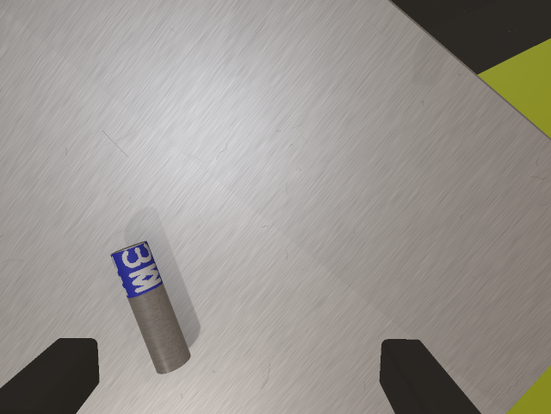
The straight-line distance between the point at <448, 95> and the battery at pixel <151, 307> is 18.2cm.
The straight-line distance between the point at <368, 78> and the point at <460, 84> is 4.6cm.
The straight-line distance between the point at <171, 97> and the point at <326, 241> is 11.0cm.
The straight-line distance between the point at <31, 158> and the point at <550, 22> is 66.7cm.
Along the camera's viewing axis, the battery at pixel <151, 307> is 17.8cm out.
